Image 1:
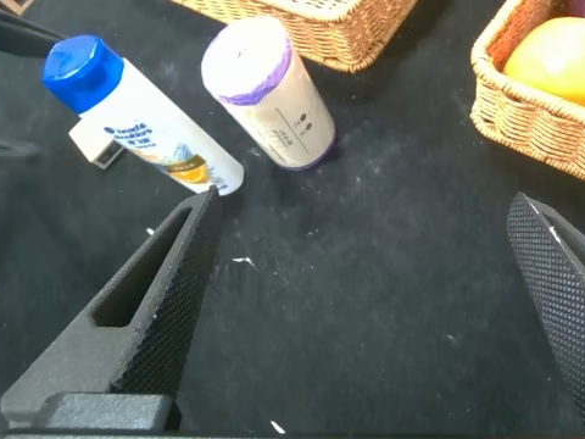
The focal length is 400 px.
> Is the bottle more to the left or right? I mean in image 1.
left
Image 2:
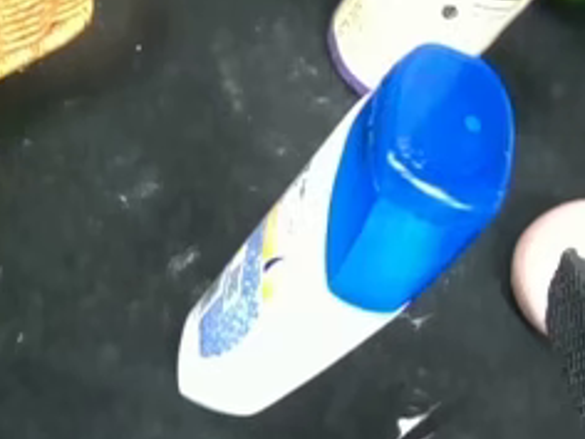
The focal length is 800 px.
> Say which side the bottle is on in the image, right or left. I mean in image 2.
right
